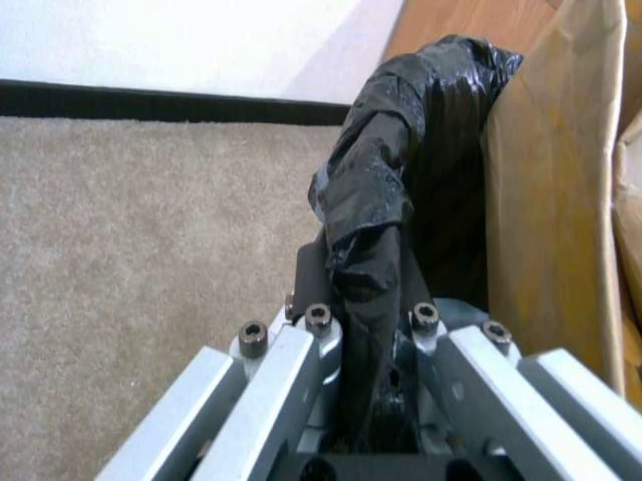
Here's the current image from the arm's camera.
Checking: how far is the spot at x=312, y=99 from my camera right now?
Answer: ~0.831 meters
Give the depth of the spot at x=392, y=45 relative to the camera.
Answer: ~0.821 meters
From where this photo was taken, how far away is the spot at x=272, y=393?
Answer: ~0.070 meters
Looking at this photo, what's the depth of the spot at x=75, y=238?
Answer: ~0.476 meters
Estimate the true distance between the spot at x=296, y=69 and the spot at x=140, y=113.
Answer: ~0.340 meters
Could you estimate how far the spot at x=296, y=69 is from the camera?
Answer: ~0.755 meters
